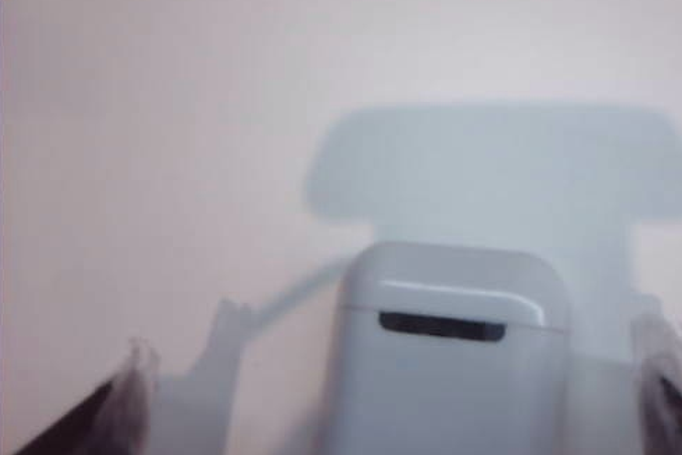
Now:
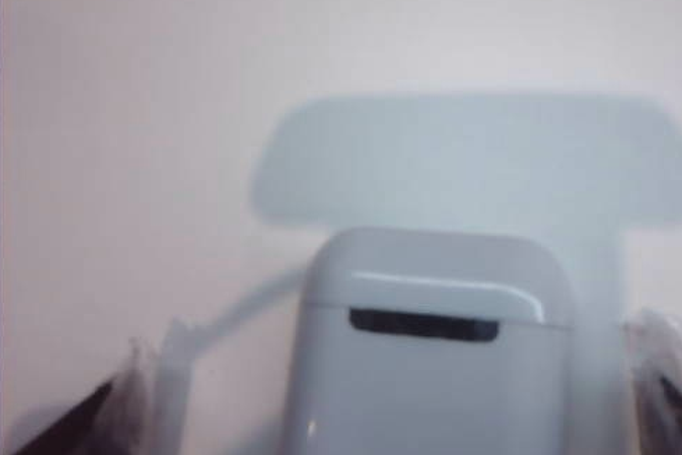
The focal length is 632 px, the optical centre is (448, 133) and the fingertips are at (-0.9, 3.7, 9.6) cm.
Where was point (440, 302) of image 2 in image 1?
[455, 307]
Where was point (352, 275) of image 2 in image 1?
[381, 283]
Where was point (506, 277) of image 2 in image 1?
[512, 286]
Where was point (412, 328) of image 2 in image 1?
[431, 329]
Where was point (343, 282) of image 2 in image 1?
[374, 289]
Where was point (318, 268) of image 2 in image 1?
[353, 277]
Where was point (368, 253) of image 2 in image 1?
[396, 264]
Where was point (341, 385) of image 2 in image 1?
[371, 378]
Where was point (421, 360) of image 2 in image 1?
[439, 357]
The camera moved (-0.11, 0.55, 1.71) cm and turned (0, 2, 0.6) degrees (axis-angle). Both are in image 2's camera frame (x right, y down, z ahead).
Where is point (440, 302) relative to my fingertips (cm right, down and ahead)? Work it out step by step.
Same point in image 1: (455, 307)
Lens distortion: small
Corrected for the turn = (455, 307) rotated by (0, -2, -0.6) degrees = (435, 307)
Disparity in x = 435 - 440 = -5 px, too small to triangulate
Estimated depth ≈ 9.4 cm
Right of the camera = (x - centre x) · depth / focal length = (440 - 448) · 9.4 / 632 = -0.1 cm
Down from the camera = (y - centre y) · depth / focal length = (302 - 133) · 9.4 / 632 = 2.5 cm
From the fingertips = (right, down, depth) - fingertips = (-0.1, 2.5, 9.4) - (-0.9, 3.7, 9.6) = (0.8, -1.2, -0.2) cm
Between the fingers? maybe
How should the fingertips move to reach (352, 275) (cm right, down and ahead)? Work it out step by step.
Same point in image 1: (381, 283)
Lens distortion: small
Corrected for the turn = (381, 283) rotated by (0, -2, -0.6) degrees = (360, 284)
Disparity in y = 284 - 275 = 9 px, too small to triangulate
Estimated depth ≈ 9.7 cm
Right of the camera = (x - centre x) · depth / focal length = (352 - 448) · 9.7 / 632 = -1.5 cm
Down from the camera = (y - centre y) · depth / focal length = (275 - 133) · 9.7 / 632 = 2.2 cm
From the fingertips = (right, down, depth) - fingertips = (-1.5, 2.2, 9.7) - (-0.9, 3.7, 9.6) = (-0.6, -1.5, 0.1) cm
Between the fingers? maybe
